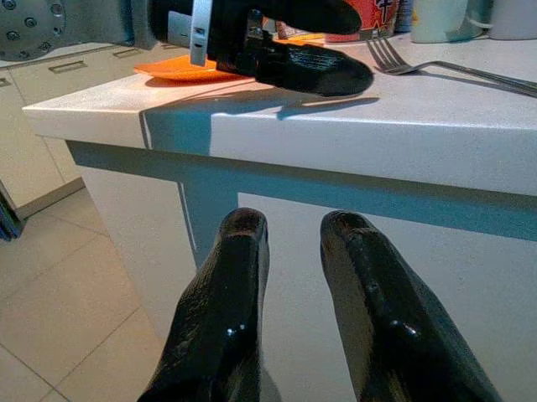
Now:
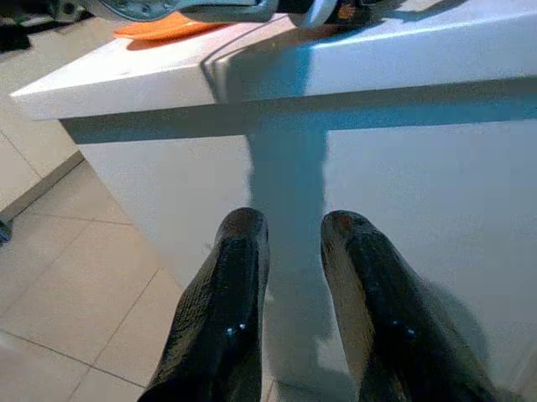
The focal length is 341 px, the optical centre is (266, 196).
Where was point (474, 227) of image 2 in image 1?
hidden
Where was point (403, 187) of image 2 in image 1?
hidden
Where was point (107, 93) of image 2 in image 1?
[107, 124]
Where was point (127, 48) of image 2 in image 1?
[146, 83]
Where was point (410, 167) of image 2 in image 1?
hidden
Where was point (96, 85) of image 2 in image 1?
[98, 116]
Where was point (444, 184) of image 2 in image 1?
hidden
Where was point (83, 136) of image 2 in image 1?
[85, 158]
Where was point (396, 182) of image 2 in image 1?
hidden
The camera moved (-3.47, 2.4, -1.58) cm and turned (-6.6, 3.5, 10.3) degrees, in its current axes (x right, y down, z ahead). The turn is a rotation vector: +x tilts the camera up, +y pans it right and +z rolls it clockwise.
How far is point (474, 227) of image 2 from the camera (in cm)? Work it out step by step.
In image 1: hidden, so can't triangulate
Estimated depth ≈ 29.8 cm
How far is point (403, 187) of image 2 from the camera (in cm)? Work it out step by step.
In image 1: hidden, so can't triangulate
Estimated depth ≈ 29.6 cm
